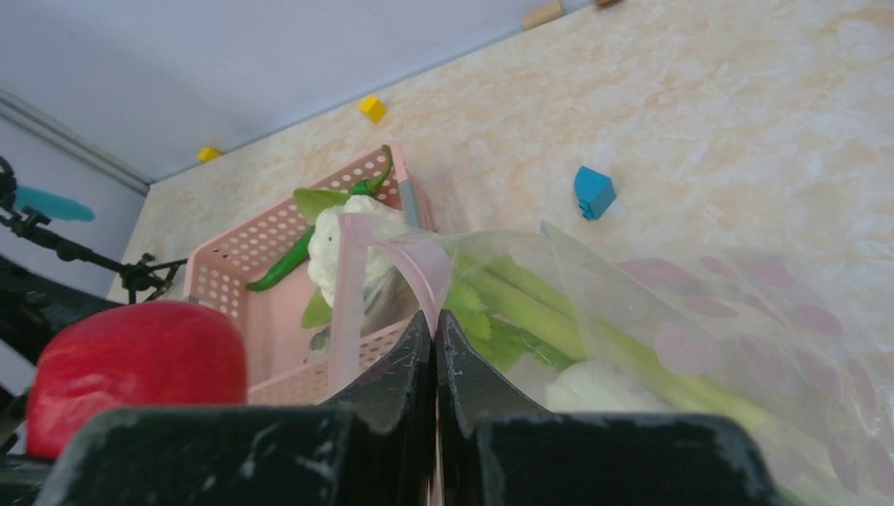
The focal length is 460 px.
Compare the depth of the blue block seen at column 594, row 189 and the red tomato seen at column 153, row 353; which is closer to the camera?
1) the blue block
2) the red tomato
2
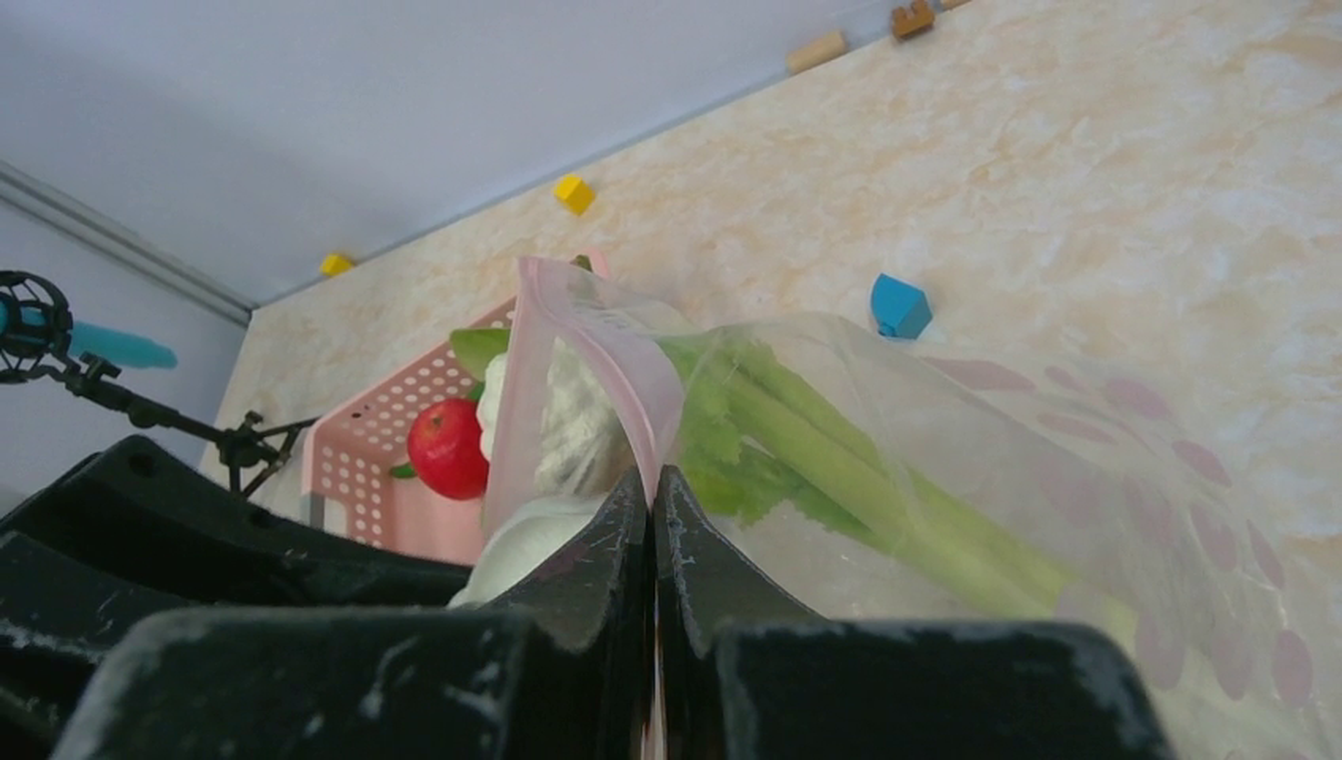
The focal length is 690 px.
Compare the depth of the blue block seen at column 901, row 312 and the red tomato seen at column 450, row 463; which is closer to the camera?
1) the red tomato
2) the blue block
2
